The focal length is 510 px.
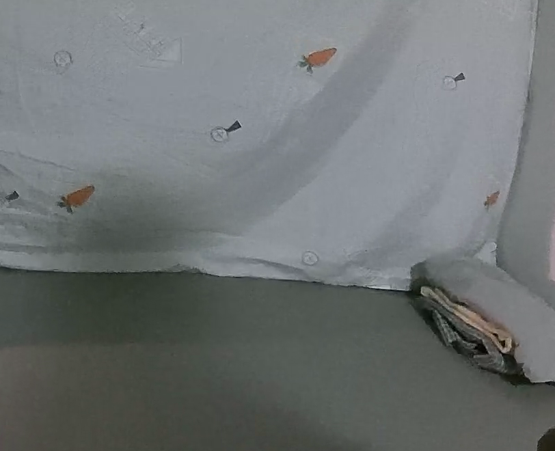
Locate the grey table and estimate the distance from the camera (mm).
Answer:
(190, 393), 629 mm

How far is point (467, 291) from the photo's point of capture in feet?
2.942

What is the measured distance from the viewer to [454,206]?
3.419ft

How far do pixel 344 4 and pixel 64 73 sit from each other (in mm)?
510

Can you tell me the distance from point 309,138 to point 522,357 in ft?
1.751

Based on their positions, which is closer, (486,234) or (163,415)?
(163,415)

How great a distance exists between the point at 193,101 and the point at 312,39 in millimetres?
242

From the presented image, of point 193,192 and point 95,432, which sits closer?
point 95,432

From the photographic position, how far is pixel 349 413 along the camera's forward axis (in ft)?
2.118

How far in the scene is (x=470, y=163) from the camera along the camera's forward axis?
1.022 meters

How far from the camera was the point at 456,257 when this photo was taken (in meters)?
1.070

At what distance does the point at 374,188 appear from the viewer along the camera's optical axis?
98.3 centimetres

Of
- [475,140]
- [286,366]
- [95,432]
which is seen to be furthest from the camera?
[475,140]

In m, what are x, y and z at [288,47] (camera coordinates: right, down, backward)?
(0.029, -0.320, -0.877)

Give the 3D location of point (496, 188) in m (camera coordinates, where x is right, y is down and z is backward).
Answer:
(0.481, -0.098, -1.052)

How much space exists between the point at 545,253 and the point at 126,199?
0.839m

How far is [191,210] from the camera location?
0.917m

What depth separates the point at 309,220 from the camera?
0.981m
